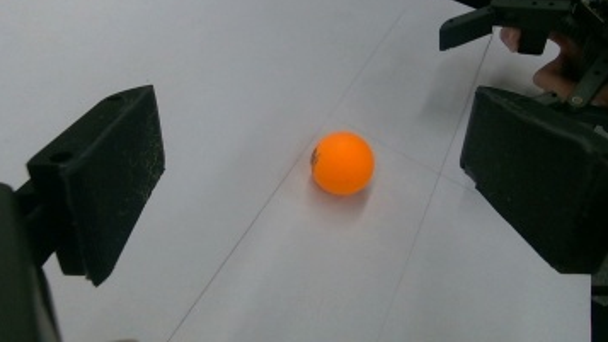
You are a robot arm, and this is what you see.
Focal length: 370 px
### Quick check: width of the orange ball at pixel column 343, row 162? Answer in cm.
3.8

### Tell me the distance from the viewpoint to the orange ball at pixel column 343, row 162. Answer in cm.
22.0

